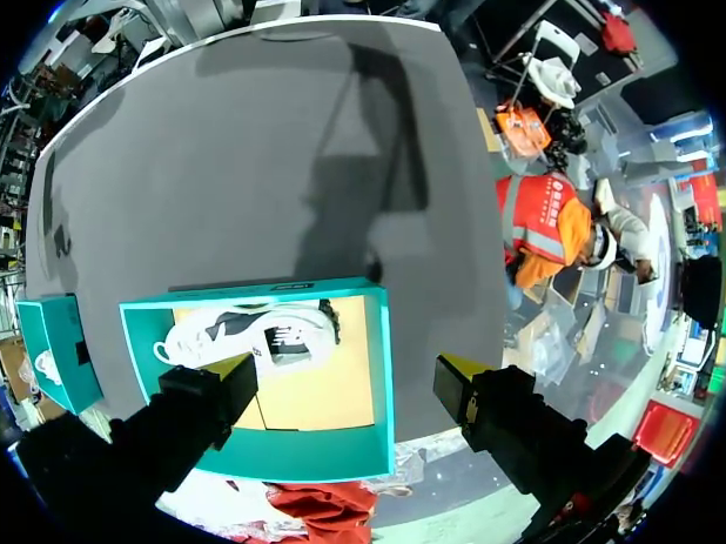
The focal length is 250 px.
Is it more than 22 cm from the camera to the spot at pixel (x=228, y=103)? Yes.
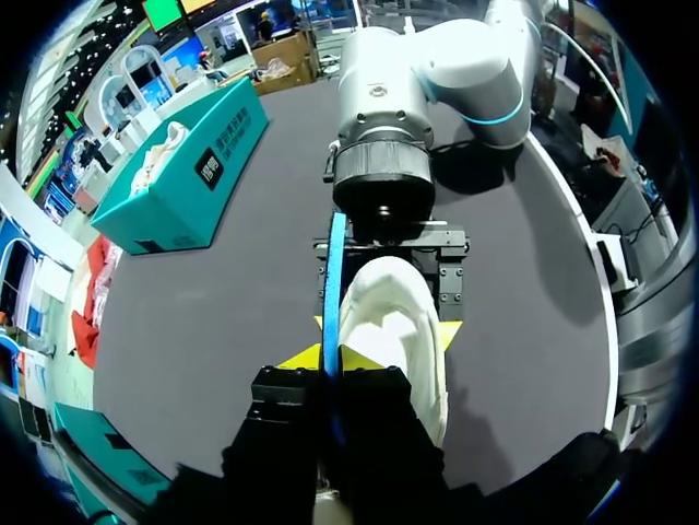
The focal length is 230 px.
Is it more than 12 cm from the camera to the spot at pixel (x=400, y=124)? Yes.
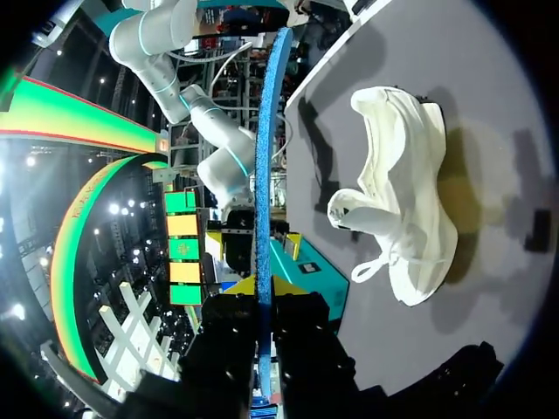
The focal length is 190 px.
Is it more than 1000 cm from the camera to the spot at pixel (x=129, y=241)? No.
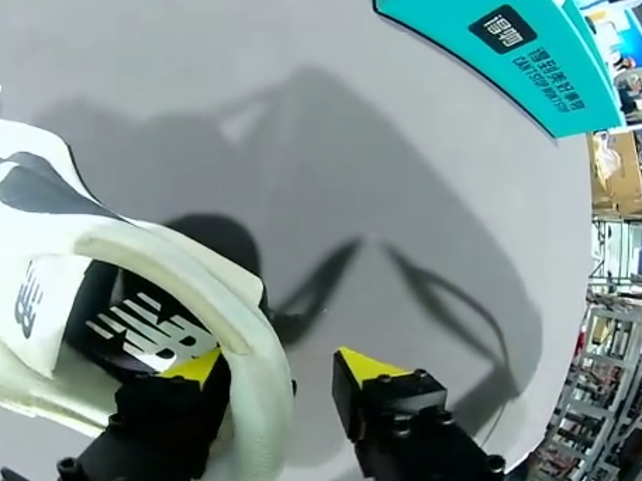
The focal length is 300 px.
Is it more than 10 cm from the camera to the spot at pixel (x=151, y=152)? Yes.
